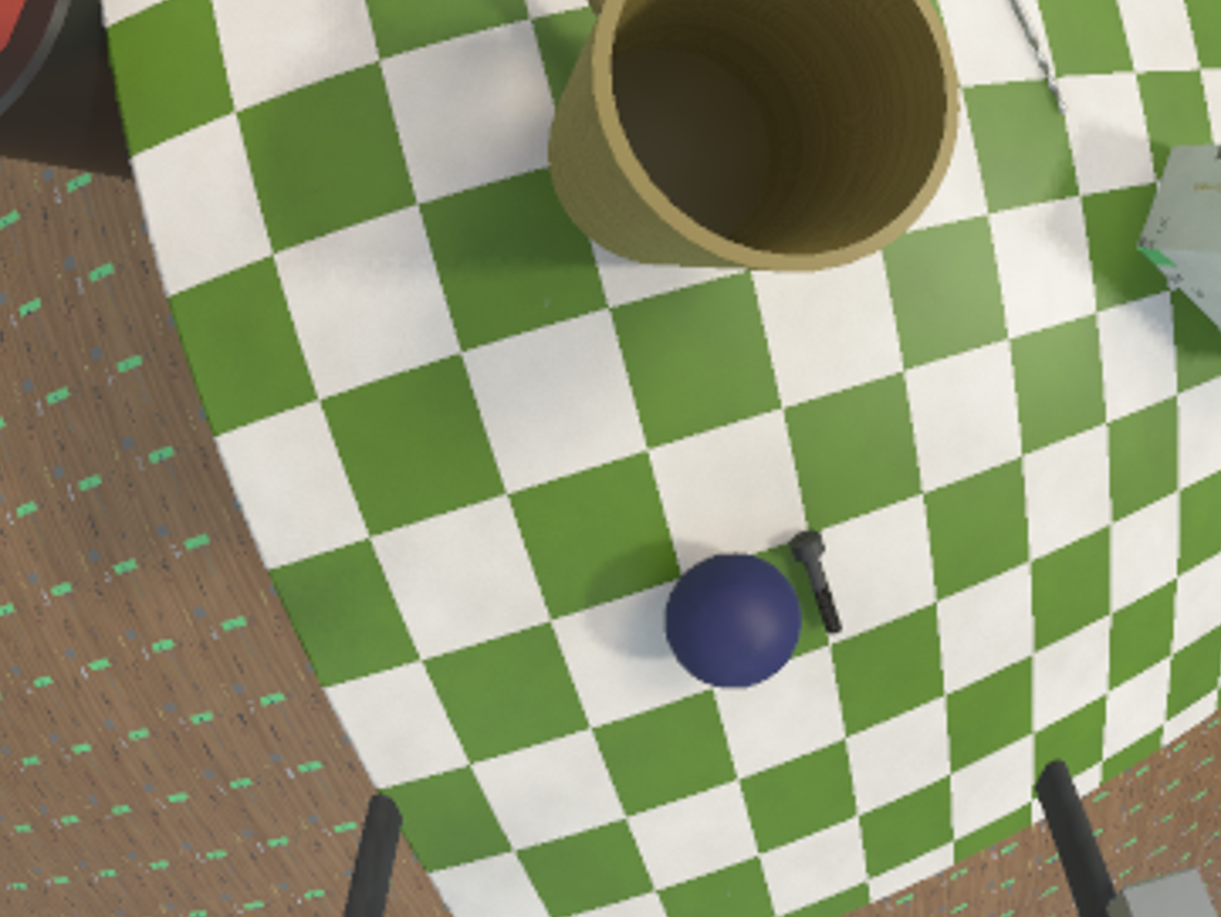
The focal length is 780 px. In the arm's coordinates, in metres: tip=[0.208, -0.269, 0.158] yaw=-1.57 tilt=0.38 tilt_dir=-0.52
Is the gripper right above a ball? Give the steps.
Ball: pixel (732, 620)
Spot straight below the gripper: (605, 531)
Gap right in the picture ≈ 0.029 m
Gap up in the picture ≈ -0.016 m
Picture right, in the arm's axes = (cos(yaw), sin(yaw)) = (cos(-1.57), sin(-1.57)) = (0.001, -1.000)
Picture up, in the arm's axes = (-sin(yaw), cos(yaw)) = (1.000, 0.001)
Move = gap right * picture right + gap up * picture up = 0.029 * (0.001, -1.000) + (-0.016) * (1.000, 0.001) = (-0.016, -0.029) m
Target = tip + move = (0.208, -0.269) + (-0.016, -0.029) = (0.192, -0.298) m
Length of the move = sqrt((-0.016)^2 + (-0.029)^2) = 0.033 m
Lined up (within 0.02 m)? 0.033 >= 0.02, so no
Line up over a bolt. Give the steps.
Bolt: pixel (816, 576)
Spot straight below the gripper: (605, 531)
Gap right in the picture ≈ 0.069 m
Gap up in the picture ≈ -0.021 m
Picture right, in the arm's axes = (cos(yaw), sin(yaw)) = (cos(-1.57), sin(-1.57)) = (0.001, -1.000)
Picture up, in the arm's axes = (-sin(yaw), cos(yaw)) = (1.000, 0.001)
Move = gap right * picture right + gap up * picture up = 0.069 * (0.001, -1.000) + (-0.021) * (1.000, 0.001) = (-0.021, -0.069) m
Target = tip + move = (0.208, -0.269) + (-0.021, -0.069) = (0.187, -0.338) m
Length of the move = sqrt((-0.021)^2 + (-0.069)^2) = 0.072 m
Lined up to begin with (within 0.02 m)? 0.072 >= 0.02, so no
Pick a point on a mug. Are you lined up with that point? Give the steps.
Mug: pixel (745, 82)
Spot straight below the gripper: (605, 531)
Gap right in the picture ≈ 0.045 m
Gap up in the picture ≈ 0.137 m
Picture right, in the arm's axes = (cos(yaw), sin(yaw)) = (cos(-1.57), sin(-1.57)) = (0.001, -1.000)
Picture up, in the arm's axes = (-sin(yaw), cos(yaw)) = (1.000, 0.001)
Move = gap right * picture right + gap up * picture up = 0.045 * (0.001, -1.000) + 0.137 * (1.000, 0.001) = (0.137, -0.045) m
Target = tip + move = (0.208, -0.269) + (0.137, -0.045) = (0.345, -0.314) m
Length of the move = sqrt(0.137^2 + (-0.045)^2) = 0.144 m
Lined up (within 0.02 m)? 0.144 >= 0.02, so no
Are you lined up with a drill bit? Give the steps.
Drill bit: pixel (1033, 42)
Spot straight below the gripper: (605, 531)
Gap right in the picture ≈ 0.159 m
Gap up in the picture ≈ 0.167 m
Picture right, in the arm's axes = (cos(yaw), sin(yaw)) = (cos(-1.57), sin(-1.57)) = (0.001, -1.000)
Picture up, in the arm's axes = (-sin(yaw), cos(yaw)) = (1.000, 0.001)
Move = gap right * picture right + gap up * picture up = 0.159 * (0.001, -1.000) + 0.167 * (1.000, 0.001) = (0.167, -0.159) m
Target = tip + move = (0.208, -0.269) + (0.167, -0.159) = (0.375, -0.428) m
Length of the move = sqrt(0.167^2 + (-0.159)^2) = 0.231 m
Lined up (within 0.02 m)? 0.231 >= 0.02, so no
